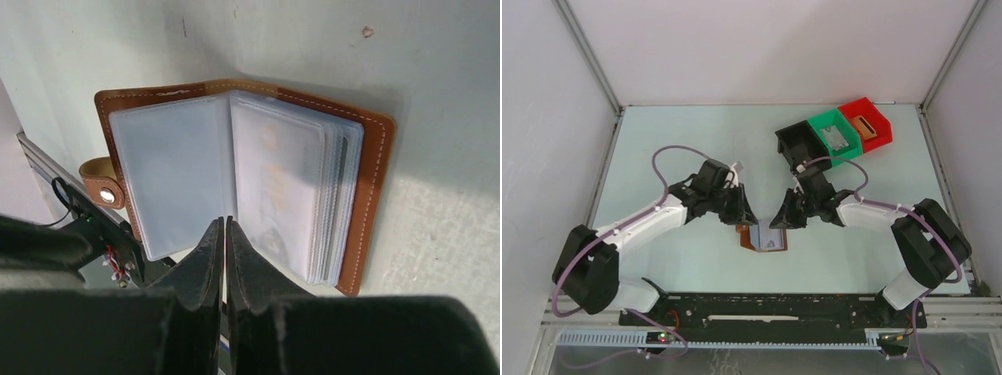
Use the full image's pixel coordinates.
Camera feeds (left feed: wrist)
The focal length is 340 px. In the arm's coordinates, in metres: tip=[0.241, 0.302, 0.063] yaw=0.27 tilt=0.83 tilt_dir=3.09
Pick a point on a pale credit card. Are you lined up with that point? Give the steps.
Pale credit card: at (276, 187)
Spot straight below the gripper: (278, 189)
Gap right in the image ~ -0.001 m
Gap up in the image ~ 0.000 m
Image right, in the arm's axes = (cos(yaw), sin(yaw)) = (cos(0.27), sin(0.27)) = (0.964, 0.267)
Image up, in the arm's axes = (-sin(yaw), cos(yaw)) = (-0.267, 0.964)
Move = gap right * image right + gap up * image up = -0.001 * (0.964, 0.267) + 0.000 * (-0.267, 0.964) = (-0.001, 0.000) m
Target = tip + move = (0.241, 0.302) + (-0.001, 0.000) = (0.240, 0.302) m
Length of the move = sqrt((-0.001)**2 + 0.000**2) = 0.001 m
Lined up (within 0.02 m)? 0.001 < 0.02, so yes
